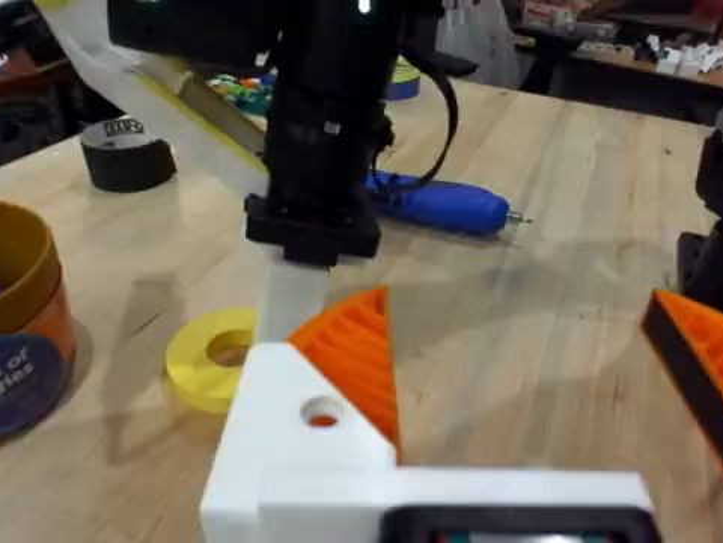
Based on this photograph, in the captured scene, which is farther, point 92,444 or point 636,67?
point 636,67

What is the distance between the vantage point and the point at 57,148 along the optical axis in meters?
0.663

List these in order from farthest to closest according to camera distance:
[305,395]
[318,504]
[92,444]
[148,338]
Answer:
1. [148,338]
2. [92,444]
3. [305,395]
4. [318,504]

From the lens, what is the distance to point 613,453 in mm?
334

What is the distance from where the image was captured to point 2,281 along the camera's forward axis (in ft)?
1.275

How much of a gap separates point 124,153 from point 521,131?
1.700ft

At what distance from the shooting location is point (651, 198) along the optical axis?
624 millimetres

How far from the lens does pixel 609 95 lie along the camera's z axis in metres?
1.782

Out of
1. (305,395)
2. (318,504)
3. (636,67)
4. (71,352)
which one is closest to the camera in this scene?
(318,504)

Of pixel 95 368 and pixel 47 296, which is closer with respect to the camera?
pixel 47 296

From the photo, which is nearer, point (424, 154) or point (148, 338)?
point (148, 338)

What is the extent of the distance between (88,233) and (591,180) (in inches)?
21.78

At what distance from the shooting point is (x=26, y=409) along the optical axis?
0.330 m

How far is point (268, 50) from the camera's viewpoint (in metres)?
0.245

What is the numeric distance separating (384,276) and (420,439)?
173 millimetres

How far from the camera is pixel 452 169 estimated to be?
0.662 m

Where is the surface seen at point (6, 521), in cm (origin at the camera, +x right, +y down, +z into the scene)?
(-18.3, 12.9, 29.3)

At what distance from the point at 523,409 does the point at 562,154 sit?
46.1 centimetres

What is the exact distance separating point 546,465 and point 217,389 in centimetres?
20.8

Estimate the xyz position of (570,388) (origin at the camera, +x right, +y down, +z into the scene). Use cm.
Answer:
(14.7, 8.2, 37.7)

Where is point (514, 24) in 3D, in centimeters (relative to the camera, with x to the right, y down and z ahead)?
(49.5, -79.5, 175.5)

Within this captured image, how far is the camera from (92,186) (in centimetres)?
59.4

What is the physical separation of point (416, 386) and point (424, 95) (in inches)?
24.54
